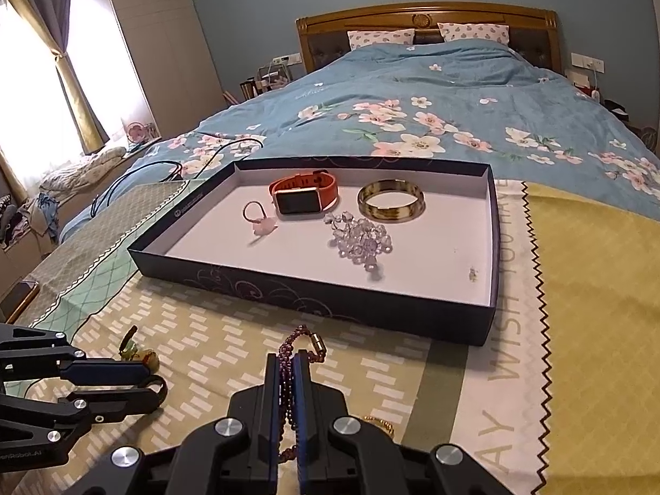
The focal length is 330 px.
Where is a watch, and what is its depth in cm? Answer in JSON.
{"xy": [297, 194], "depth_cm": 29.9}
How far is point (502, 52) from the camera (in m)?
1.13
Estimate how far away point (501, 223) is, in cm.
23.4
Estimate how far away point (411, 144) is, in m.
0.53
